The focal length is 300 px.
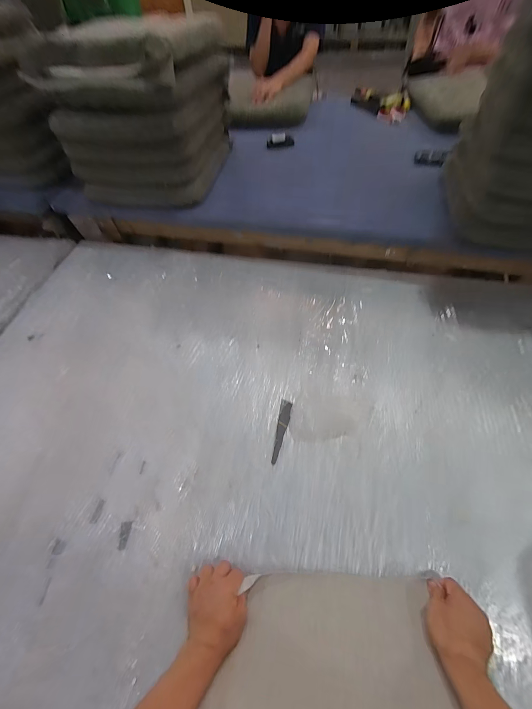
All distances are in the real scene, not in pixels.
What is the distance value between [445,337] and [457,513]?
1.438ft

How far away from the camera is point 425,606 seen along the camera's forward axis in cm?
50.5

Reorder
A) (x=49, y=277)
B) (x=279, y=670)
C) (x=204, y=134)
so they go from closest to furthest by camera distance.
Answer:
(x=279, y=670) → (x=204, y=134) → (x=49, y=277)

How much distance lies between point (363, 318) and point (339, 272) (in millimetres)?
198

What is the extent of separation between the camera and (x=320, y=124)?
1.242m

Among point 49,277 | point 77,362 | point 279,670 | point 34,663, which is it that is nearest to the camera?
point 279,670

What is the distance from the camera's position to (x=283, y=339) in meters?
0.850

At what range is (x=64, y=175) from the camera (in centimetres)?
104.9

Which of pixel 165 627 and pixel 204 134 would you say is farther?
pixel 204 134

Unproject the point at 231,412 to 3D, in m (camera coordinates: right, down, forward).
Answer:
(-0.087, 0.148, 0.752)

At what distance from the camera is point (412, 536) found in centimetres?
57.5

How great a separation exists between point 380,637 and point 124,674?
0.443m

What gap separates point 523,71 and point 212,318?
2.835 ft

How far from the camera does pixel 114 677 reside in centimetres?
51.7

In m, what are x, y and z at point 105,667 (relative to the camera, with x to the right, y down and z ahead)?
(-0.281, 0.547, 0.520)

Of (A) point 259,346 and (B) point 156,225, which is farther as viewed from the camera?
(B) point 156,225

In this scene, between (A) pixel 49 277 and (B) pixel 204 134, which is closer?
(B) pixel 204 134

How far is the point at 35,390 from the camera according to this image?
0.786 m

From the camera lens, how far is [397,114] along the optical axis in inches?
46.89

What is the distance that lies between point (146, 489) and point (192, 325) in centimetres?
45.6

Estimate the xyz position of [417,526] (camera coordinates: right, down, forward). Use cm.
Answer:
(29.5, 33.7, 58.3)

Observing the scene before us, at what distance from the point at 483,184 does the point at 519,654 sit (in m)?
0.944

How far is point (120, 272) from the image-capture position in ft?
3.362
